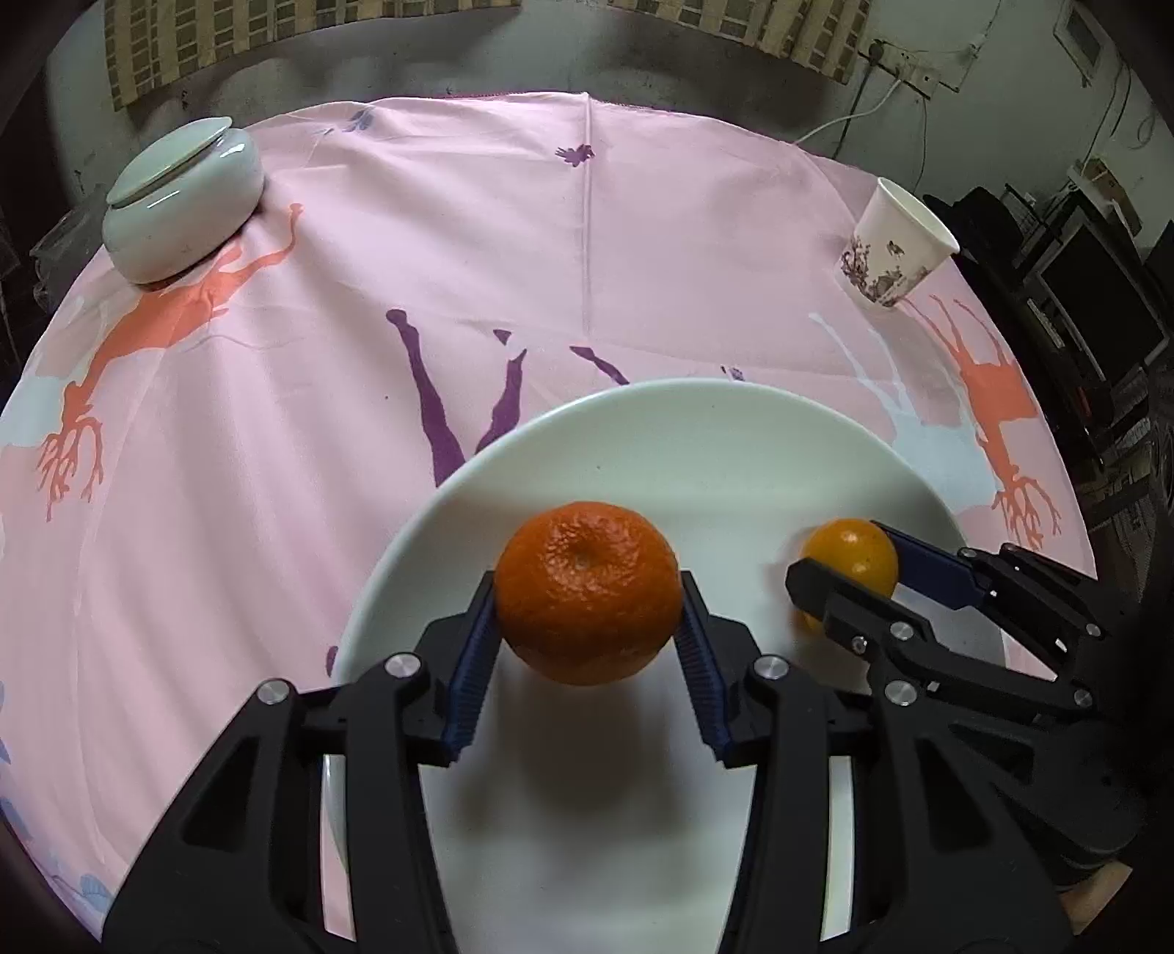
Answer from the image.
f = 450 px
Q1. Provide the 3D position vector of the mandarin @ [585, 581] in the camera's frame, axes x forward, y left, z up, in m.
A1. (0.092, 0.000, -0.024)

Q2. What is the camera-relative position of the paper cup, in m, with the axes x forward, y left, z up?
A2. (0.210, -0.199, 0.142)

